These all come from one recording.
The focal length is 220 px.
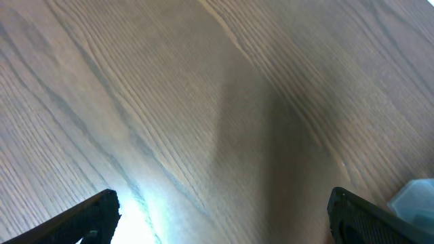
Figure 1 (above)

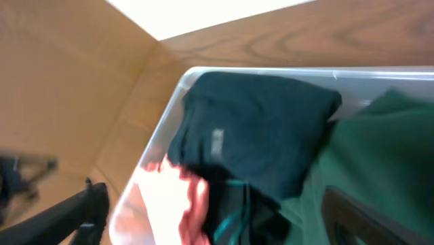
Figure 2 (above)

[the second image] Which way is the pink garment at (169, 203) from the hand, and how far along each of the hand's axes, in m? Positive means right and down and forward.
[-0.052, +0.117, +0.116]
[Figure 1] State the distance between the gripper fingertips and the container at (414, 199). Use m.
0.365
